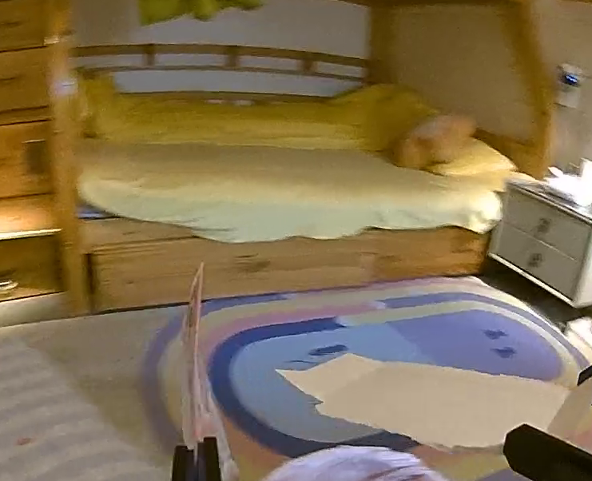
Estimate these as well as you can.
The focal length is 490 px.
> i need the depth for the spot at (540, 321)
1.63 m
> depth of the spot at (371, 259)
1.67 m
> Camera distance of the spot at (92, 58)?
2.33 m
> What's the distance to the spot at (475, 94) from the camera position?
2.32 m
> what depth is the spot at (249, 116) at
2.44 m
